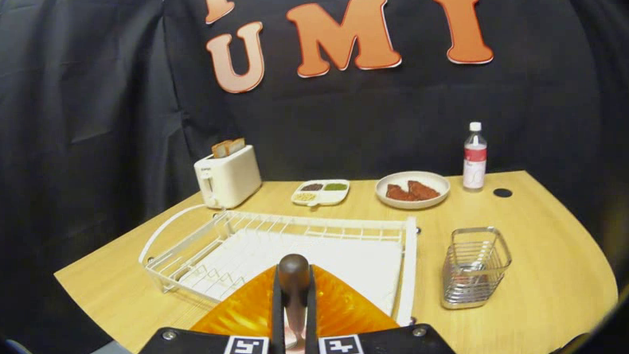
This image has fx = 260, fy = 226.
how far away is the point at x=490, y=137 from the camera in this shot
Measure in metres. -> 0.684 meters
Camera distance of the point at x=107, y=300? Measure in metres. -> 0.336 meters
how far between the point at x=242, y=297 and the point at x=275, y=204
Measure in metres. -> 0.613 meters
